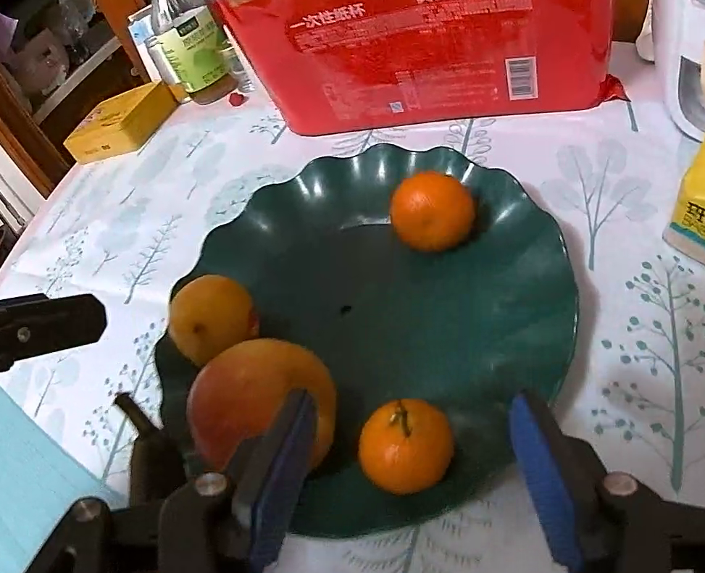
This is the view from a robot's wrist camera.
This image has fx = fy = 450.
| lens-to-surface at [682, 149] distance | 9.4 in |
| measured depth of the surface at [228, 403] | 6.7 in |
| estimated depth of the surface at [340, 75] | 12.0 in |
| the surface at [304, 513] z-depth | 7.0 in |
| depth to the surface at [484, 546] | 6.4 in |
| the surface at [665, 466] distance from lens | 5.8 in |
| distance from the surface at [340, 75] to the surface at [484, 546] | 12.3 in |
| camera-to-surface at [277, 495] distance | 3.3 in |
